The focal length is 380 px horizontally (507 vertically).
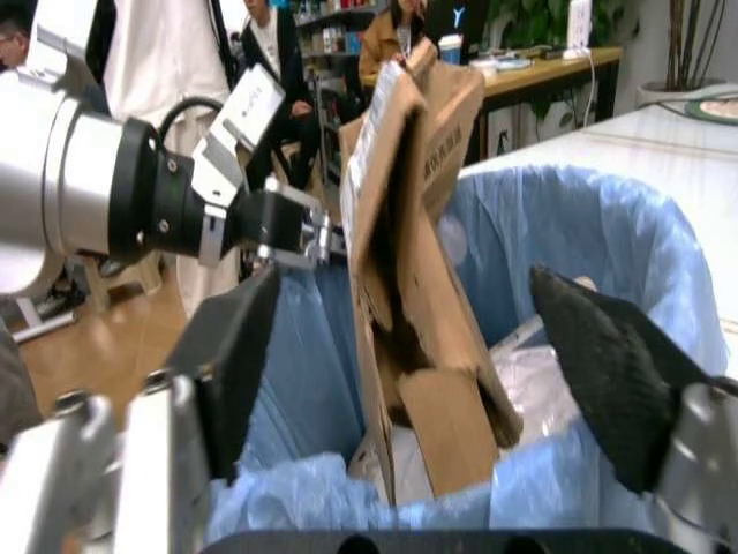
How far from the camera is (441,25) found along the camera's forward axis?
1641 mm

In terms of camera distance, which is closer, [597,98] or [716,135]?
[716,135]

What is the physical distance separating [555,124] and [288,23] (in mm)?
1785

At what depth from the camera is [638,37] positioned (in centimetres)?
232.5

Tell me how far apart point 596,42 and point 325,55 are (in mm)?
1904

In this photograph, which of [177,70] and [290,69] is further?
[290,69]

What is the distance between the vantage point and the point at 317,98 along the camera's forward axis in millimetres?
2985

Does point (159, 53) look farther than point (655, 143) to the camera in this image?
Yes

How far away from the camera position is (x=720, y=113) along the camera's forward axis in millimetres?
618

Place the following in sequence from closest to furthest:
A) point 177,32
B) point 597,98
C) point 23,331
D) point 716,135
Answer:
point 716,135, point 177,32, point 597,98, point 23,331

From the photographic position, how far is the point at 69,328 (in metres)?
2.20

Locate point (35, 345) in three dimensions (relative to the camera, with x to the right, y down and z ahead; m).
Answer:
(-1.864, 0.275, 2.106)

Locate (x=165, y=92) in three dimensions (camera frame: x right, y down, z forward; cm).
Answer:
(-46.8, -33.1, 87.6)

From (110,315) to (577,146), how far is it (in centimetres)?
249.7

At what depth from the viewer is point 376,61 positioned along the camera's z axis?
7.060 ft

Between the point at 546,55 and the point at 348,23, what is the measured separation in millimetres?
1653

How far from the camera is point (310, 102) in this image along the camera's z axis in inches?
107.10

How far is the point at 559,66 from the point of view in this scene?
1.39 meters

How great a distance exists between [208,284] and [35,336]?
185.5 centimetres

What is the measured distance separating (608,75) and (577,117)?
2.631ft

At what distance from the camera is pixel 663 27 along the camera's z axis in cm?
219.5

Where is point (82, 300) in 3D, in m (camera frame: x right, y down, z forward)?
(-1.801, 0.095, 2.376)

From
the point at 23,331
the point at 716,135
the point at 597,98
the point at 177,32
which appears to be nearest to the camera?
the point at 716,135
